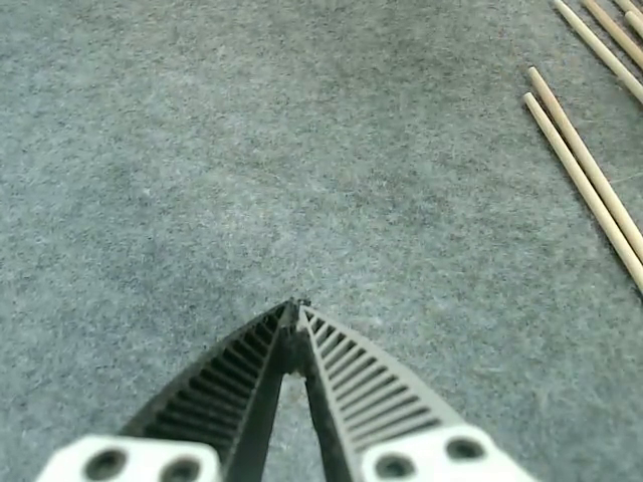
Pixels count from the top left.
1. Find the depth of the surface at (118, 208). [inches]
I'd say 9.5 in.
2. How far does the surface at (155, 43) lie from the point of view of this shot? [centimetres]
That's 30.2 cm.
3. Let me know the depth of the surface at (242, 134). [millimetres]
About 260 mm from the camera.
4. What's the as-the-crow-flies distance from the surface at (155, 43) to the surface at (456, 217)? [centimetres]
Around 22.6 cm, point to point.
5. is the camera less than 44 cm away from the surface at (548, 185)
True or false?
True.
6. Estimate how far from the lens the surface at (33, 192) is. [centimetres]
The depth is 24.9 cm.
